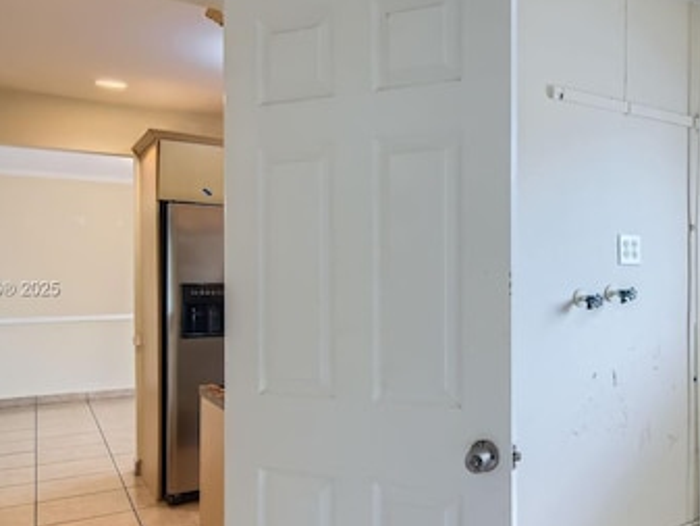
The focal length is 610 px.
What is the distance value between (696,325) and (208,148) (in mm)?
2865

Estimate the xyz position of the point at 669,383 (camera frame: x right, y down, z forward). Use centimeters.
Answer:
(133, 50, 232)

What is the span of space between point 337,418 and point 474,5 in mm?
1007

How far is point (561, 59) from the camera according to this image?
2160mm

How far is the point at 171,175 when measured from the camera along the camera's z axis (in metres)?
3.77

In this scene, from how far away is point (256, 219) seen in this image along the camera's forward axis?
5.31 ft

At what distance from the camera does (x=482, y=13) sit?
1.34 m

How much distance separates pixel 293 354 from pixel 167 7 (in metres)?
2.06

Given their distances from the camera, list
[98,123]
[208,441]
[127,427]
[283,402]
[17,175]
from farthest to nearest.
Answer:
[17,175]
[127,427]
[98,123]
[208,441]
[283,402]

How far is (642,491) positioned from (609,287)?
2.80ft

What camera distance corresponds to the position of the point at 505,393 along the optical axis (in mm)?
1281

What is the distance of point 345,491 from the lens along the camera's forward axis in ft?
4.83

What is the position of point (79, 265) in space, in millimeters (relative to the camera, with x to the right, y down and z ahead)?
(-2749, 40, 7029)

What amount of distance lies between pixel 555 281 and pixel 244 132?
1.18 m

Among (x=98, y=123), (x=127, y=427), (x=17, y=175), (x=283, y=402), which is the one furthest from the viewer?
(x=17, y=175)

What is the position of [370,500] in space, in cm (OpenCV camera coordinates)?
(6, 56, 144)

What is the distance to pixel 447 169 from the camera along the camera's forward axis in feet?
4.51

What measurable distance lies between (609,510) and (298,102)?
1868 mm

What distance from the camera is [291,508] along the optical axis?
1.55m

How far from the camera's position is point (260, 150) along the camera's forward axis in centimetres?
161

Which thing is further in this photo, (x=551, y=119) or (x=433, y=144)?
(x=551, y=119)

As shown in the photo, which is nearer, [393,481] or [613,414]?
[393,481]

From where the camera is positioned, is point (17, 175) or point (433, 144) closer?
point (433, 144)
